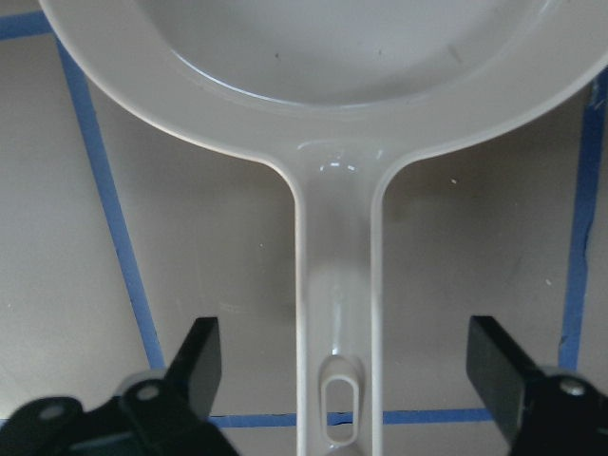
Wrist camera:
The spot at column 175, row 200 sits 22 centimeters from the camera.
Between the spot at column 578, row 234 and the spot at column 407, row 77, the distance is 11 centimeters.
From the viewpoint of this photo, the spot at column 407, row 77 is 19 centimeters away.
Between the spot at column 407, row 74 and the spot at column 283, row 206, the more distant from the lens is the spot at column 283, row 206.
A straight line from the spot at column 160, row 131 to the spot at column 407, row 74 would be 12 centimeters long.
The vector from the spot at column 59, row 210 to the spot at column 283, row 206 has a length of 12 centimeters.
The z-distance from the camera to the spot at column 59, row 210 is 23 centimeters.
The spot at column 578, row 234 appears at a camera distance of 21 centimeters.
